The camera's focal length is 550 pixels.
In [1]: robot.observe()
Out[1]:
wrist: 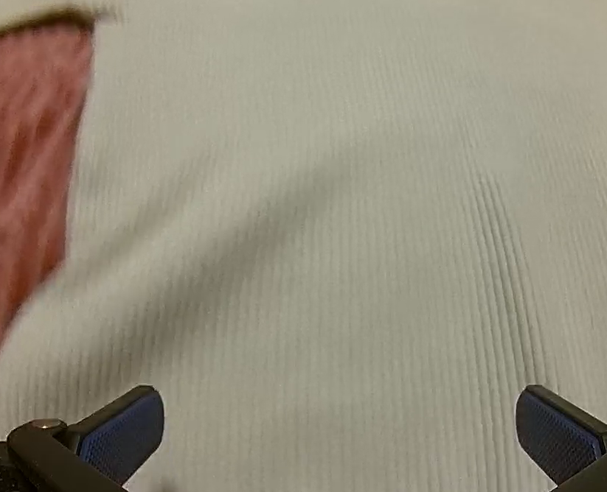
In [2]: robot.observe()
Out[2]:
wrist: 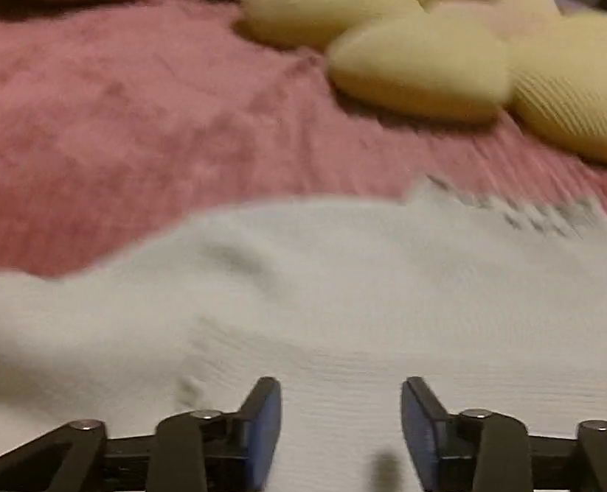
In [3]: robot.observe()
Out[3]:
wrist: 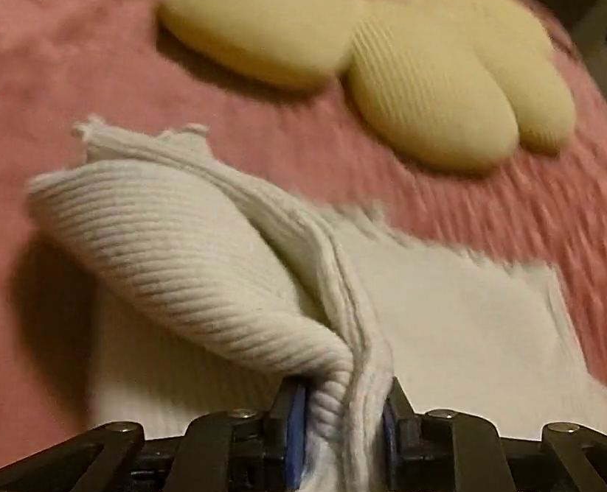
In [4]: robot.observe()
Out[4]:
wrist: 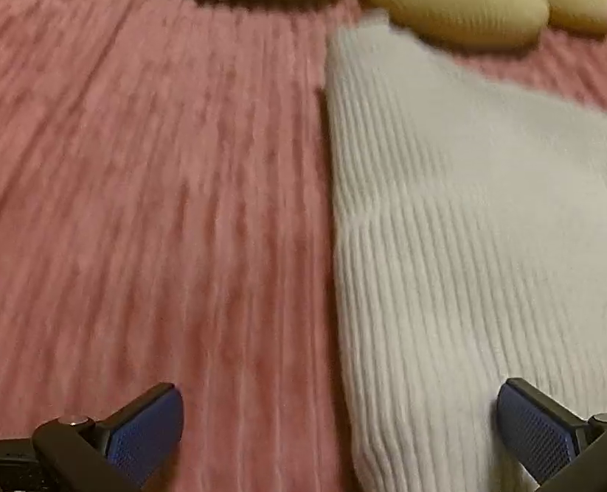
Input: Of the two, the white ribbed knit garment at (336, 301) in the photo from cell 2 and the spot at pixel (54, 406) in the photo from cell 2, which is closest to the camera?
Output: the spot at pixel (54, 406) in the photo from cell 2
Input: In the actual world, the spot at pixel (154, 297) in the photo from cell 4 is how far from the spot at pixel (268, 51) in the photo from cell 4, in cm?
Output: 18.5 centimetres
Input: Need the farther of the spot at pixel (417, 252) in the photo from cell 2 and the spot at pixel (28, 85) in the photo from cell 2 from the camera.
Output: the spot at pixel (28, 85) in the photo from cell 2
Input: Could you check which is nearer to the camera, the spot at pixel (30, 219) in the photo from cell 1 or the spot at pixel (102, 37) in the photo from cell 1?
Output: the spot at pixel (30, 219) in the photo from cell 1
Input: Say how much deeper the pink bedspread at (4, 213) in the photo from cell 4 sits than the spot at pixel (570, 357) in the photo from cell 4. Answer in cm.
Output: 5.3 centimetres
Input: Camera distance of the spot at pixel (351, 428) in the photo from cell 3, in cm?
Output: 12.6 centimetres
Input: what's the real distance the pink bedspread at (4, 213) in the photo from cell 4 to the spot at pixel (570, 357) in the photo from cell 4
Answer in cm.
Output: 21.8 centimetres
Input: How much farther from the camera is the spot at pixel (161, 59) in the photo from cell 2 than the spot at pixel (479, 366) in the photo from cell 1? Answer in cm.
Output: 25.9 centimetres
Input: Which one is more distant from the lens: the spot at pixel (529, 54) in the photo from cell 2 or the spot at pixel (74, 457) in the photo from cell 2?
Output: the spot at pixel (529, 54) in the photo from cell 2
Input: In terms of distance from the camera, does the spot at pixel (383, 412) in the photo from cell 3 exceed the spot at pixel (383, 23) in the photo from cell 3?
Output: no
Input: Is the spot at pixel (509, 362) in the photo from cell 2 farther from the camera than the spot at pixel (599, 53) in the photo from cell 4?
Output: no
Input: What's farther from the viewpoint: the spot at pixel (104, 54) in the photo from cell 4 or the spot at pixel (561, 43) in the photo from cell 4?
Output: the spot at pixel (561, 43) in the photo from cell 4
